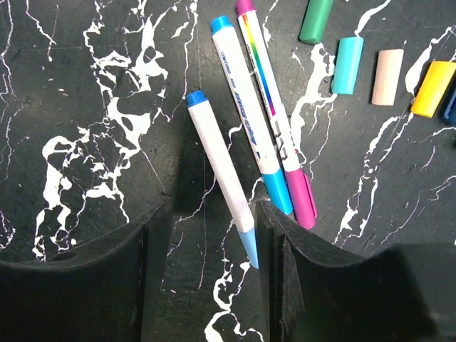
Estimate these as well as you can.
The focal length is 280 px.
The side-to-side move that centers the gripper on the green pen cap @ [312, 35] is 55 mm to the right.
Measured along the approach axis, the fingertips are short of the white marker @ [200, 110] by 48 mm.
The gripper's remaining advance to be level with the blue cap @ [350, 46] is 68 mm.
